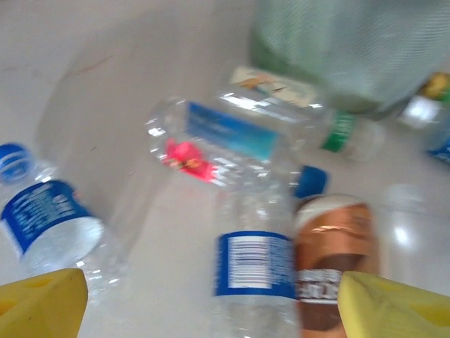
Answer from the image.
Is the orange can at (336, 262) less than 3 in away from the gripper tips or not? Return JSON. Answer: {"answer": false}
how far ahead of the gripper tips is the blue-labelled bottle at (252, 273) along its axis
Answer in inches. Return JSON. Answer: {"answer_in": 2.8}
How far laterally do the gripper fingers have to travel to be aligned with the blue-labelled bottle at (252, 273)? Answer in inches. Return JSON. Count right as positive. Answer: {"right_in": 1.0}
